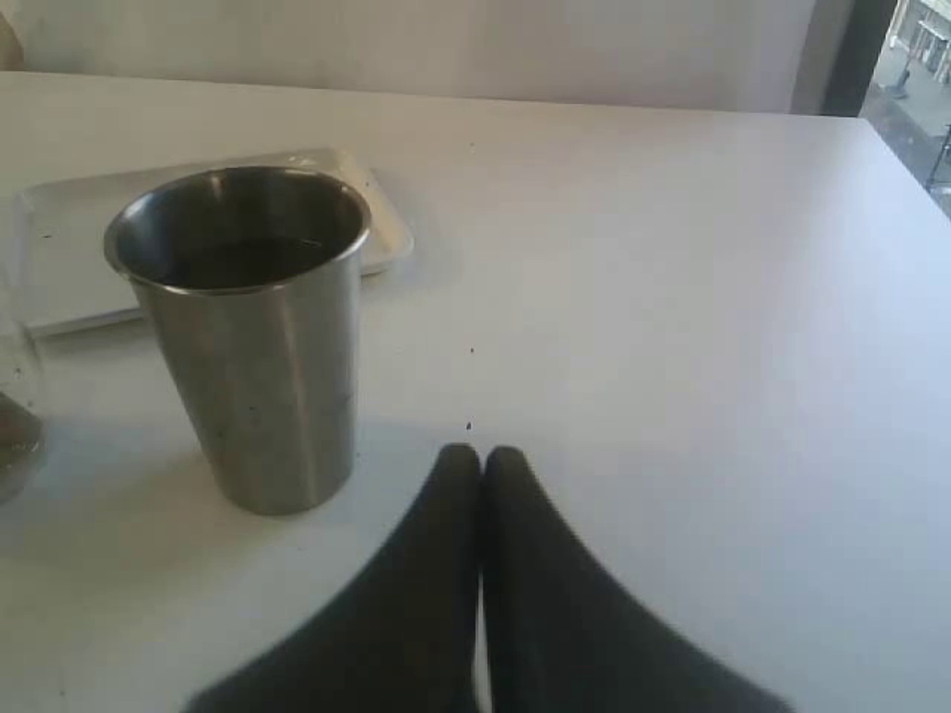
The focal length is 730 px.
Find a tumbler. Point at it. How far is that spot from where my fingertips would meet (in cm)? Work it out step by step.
Where the fingertips would meet: pixel (483, 530), depth ≈ 12.0 cm
Tumbler: pixel (245, 334), depth ≈ 23.5 cm
Ahead = object depth - fingertip depth = 23.5 - 12.0 = 11.5 cm
Right of the fingertips ≈ -7.5 cm
Down from the fingertips ≈ -3.0 cm
Distance = sqrt(ahead^2 + right^2 + down^2) = sqrt(11.5^2 + (-7.5)^2 + (-3.0)^2) = 14.1 cm
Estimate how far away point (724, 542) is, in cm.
30.1
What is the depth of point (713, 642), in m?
0.265
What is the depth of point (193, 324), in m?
0.231
